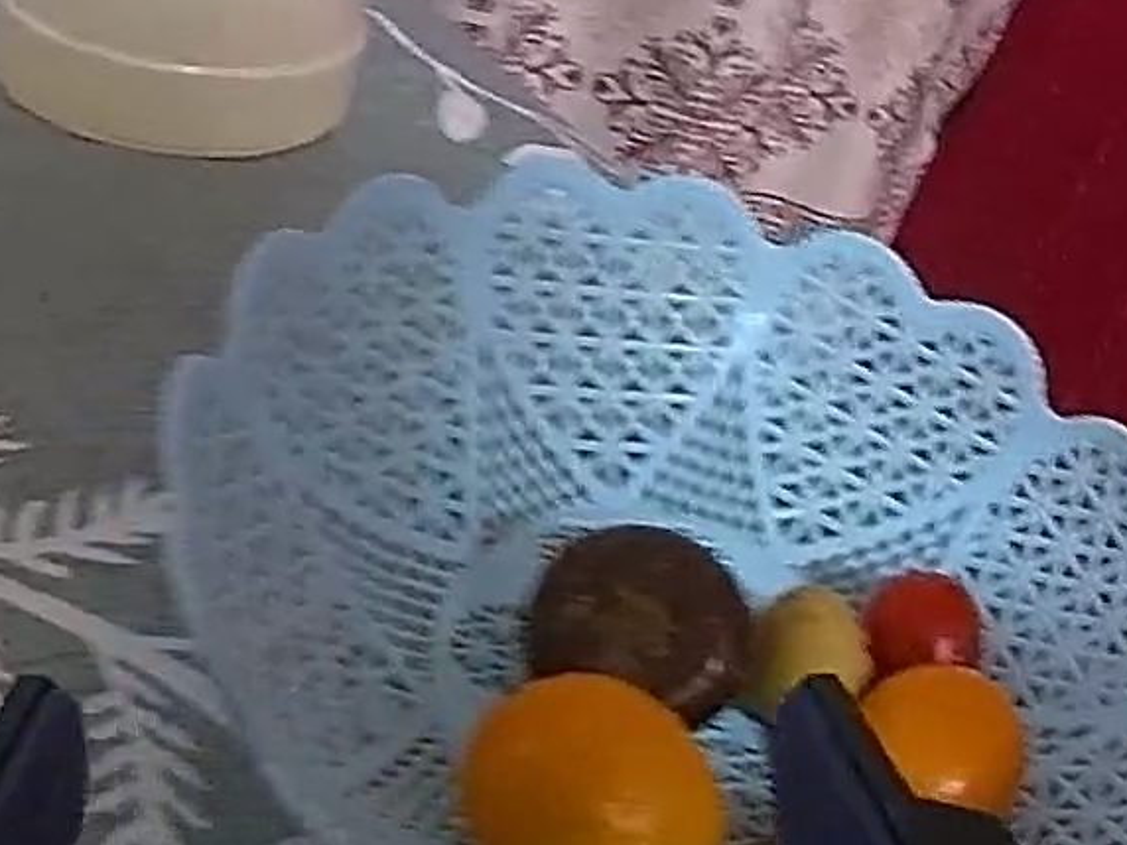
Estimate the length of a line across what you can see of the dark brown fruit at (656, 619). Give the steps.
Real size ≈ 4.0 cm
Edge pixels: (539, 585), (749, 647)
Size in pixels = sqrt((749 - 539)^2 + (647 - 585)^2) = 219 px
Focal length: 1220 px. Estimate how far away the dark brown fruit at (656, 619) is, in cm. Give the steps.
Distance from the camera = focal length * real size / size in pixels = 1220 * 4.0 / 219 = 22.3 cm
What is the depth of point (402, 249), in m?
0.255
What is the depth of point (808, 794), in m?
0.103
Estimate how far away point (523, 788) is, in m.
0.175
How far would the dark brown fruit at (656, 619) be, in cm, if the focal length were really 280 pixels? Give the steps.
Distance from the camera = focal length * real size / size in pixels = 280 * 4.0 / 219 = 5.1 cm
